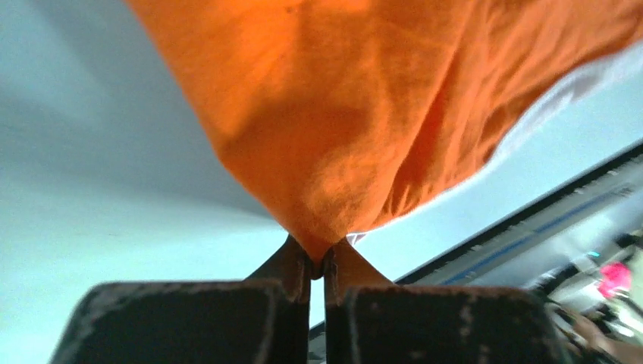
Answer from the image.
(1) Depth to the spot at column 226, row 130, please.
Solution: 98 mm
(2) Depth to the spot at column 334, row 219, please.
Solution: 124 mm
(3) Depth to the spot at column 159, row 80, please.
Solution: 80 mm
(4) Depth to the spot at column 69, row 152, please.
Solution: 85 mm
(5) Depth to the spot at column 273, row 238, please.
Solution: 157 mm
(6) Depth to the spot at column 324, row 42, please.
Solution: 90 mm
